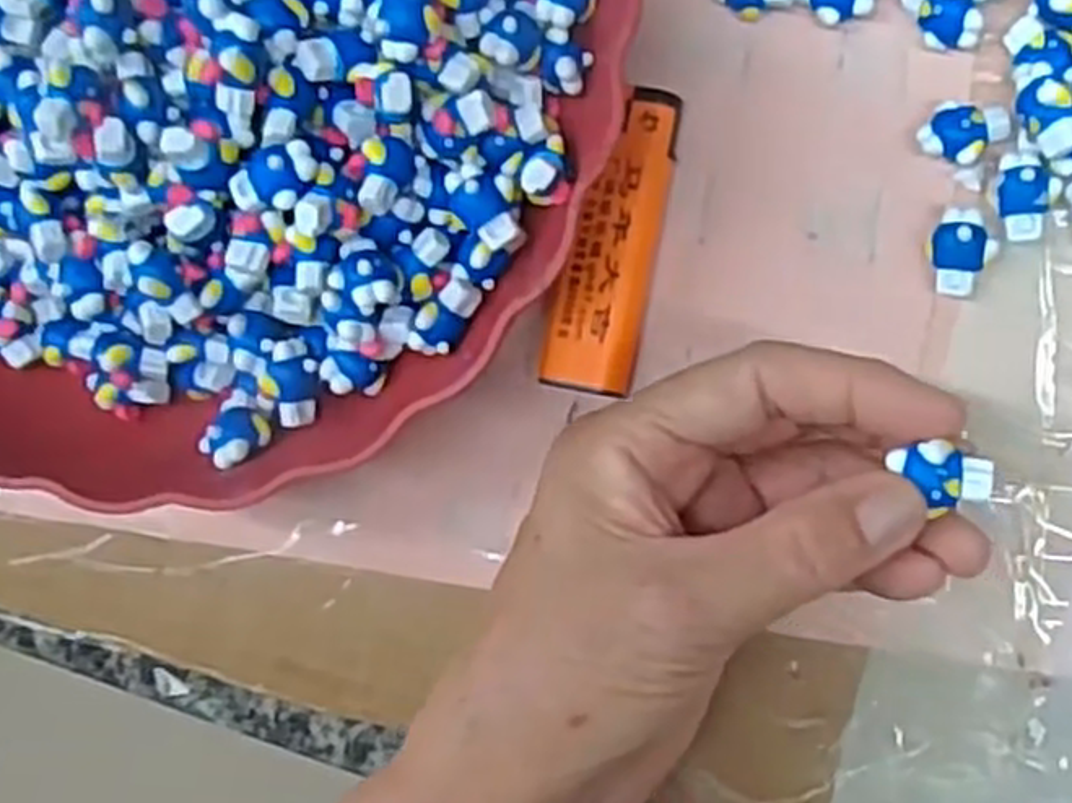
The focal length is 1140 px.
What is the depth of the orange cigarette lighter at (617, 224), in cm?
30.1
